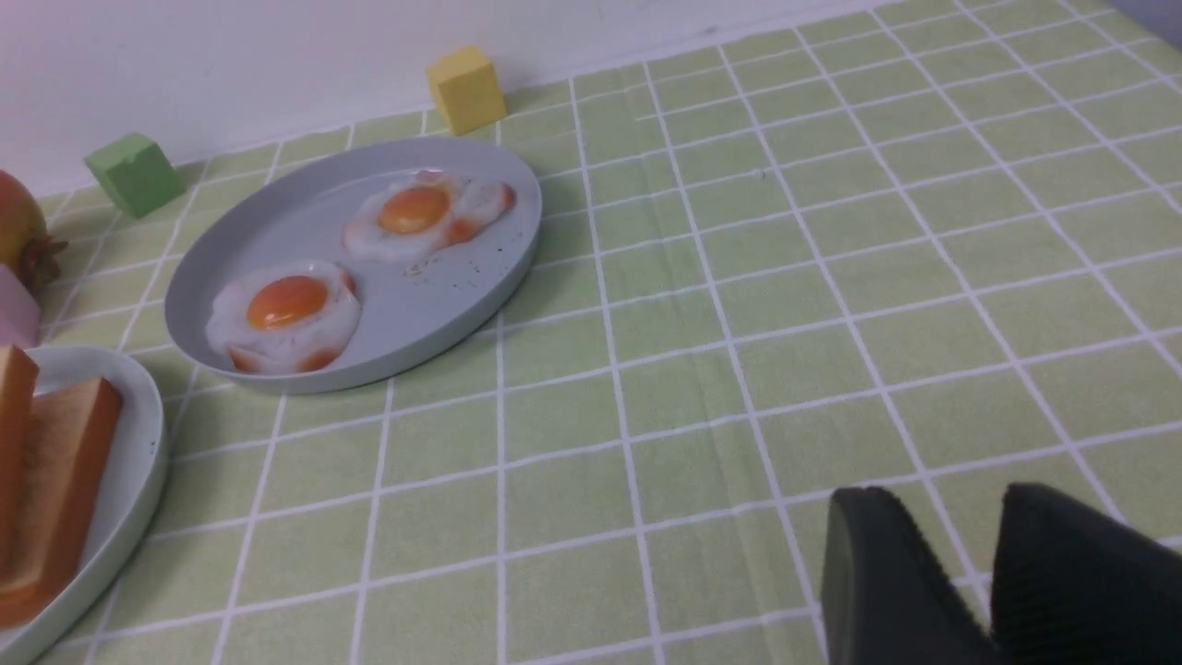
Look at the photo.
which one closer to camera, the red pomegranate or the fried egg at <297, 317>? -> the fried egg
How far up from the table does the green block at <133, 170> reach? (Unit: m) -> 0.033m
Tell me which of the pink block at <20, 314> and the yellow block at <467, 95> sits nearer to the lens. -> the pink block
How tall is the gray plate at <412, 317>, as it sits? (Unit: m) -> 0.020m
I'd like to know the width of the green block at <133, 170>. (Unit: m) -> 0.040m
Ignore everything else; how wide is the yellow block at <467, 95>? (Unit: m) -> 0.039m
